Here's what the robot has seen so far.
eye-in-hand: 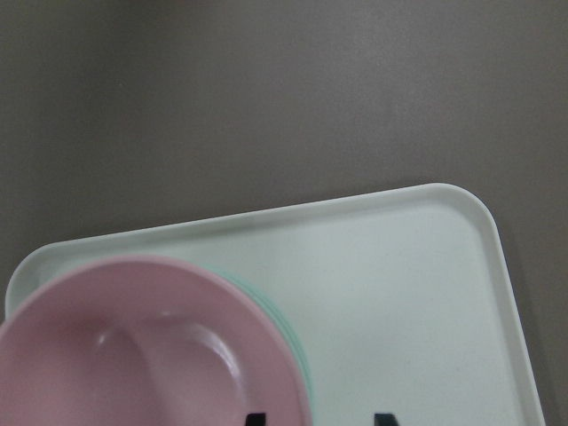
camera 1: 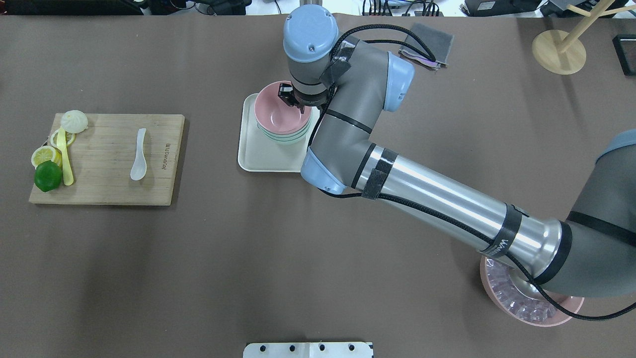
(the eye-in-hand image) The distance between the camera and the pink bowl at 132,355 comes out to 24 cm.
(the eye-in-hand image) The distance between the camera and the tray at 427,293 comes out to 25 cm.
